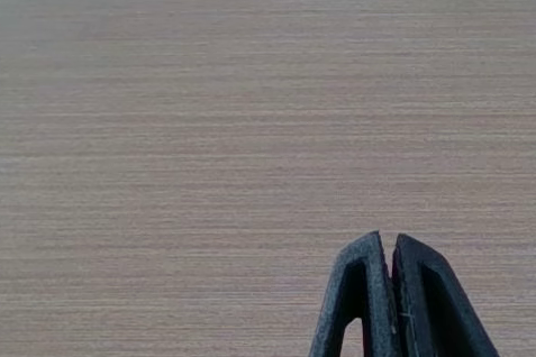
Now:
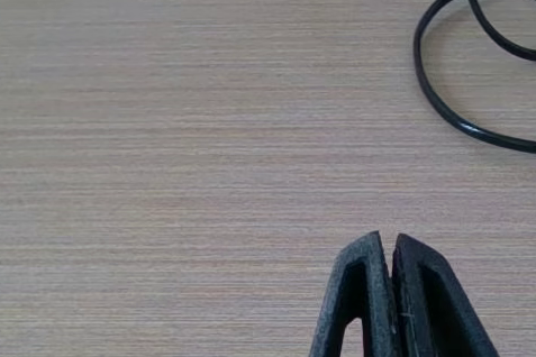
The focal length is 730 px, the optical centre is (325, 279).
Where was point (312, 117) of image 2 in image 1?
[530, 104]
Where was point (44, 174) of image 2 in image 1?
[276, 160]
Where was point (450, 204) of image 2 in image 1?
out of view
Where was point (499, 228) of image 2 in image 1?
out of view
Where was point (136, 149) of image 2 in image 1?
[363, 136]
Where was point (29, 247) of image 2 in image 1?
[285, 231]
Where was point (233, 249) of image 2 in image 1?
[491, 233]
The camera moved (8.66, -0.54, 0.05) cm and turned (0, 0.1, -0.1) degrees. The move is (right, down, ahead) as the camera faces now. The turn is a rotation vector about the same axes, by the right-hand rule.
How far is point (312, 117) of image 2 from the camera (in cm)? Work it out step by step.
Match in image 1: (530, 104)
Lens distortion: small
Corrected for the turn = (530, 104) rotated by (0, -0.1, 0.1) degrees = (529, 104)
Shift in x = 529 - 312 = 217 px
Pixels from centre = 529 - 325 = 204 px
Depth = (focal length * move right - pixels from centre * move ahead) / shift = (730 * 8.66 - 204 * 0.05) / 217 = (6321.8 - 10.2) / 217 = 6311.6 / 217 = 29.1 cm
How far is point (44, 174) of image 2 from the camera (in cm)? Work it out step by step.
Match in image 1: (276, 160)
Lens distortion: small
Corrected for the turn = (276, 160) rotated by (0, -0.1, 0.1) degrees = (275, 160)
Shift in x = 275 - 44 = 231 px
Pixels from centre = 275 - 325 = -50 px
Depth = (focal length * move right - pixels from centre * move ahead) / shift = (730 * 8.66 - (-50) * 0.05) / 231 = (6321.8 - (-2.5)) / 231 = 6324.3 / 231 = 27.4 cm
